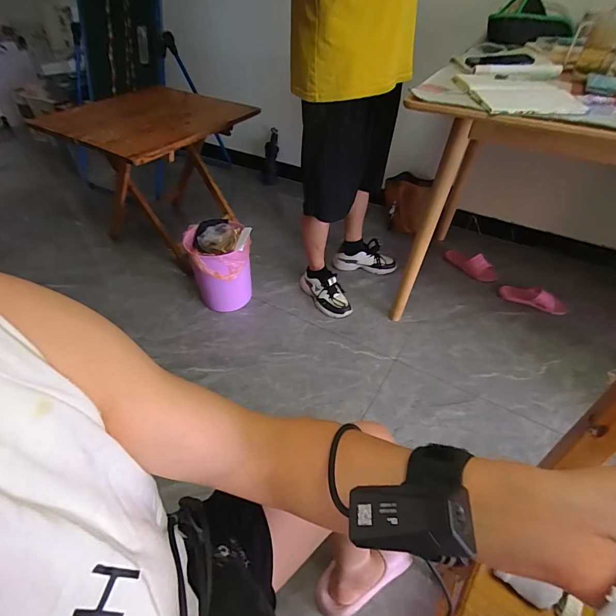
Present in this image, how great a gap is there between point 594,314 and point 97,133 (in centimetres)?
186.5

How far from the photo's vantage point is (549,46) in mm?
1088

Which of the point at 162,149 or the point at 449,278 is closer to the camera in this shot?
the point at 162,149

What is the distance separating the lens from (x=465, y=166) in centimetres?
147.1

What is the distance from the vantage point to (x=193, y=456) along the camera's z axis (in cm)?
25.9

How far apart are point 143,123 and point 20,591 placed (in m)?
1.371

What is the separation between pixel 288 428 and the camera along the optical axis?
320 millimetres

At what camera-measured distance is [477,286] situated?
149.1 centimetres

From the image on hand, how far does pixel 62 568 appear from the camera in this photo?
0.588 feet

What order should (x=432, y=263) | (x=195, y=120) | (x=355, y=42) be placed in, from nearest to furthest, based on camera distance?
(x=355, y=42), (x=195, y=120), (x=432, y=263)

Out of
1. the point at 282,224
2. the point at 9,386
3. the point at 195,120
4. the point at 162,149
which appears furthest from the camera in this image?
the point at 282,224

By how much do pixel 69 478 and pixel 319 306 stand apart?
1175 mm

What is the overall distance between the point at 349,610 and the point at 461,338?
86.5 cm

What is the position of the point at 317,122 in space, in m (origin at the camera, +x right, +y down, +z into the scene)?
(0.026, -0.510, 1.019)

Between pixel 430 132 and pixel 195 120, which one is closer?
pixel 195 120

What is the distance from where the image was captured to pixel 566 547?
187 millimetres

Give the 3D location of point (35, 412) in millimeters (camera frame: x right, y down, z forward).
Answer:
(-136, 52, 185)

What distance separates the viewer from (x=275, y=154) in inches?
79.46

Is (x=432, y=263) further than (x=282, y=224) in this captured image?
No

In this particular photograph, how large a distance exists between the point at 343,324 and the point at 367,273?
325 millimetres

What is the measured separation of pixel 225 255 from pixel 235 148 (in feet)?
3.590

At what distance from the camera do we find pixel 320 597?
762mm

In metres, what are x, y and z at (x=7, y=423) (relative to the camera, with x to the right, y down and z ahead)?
(-0.142, 0.055, 0.175)
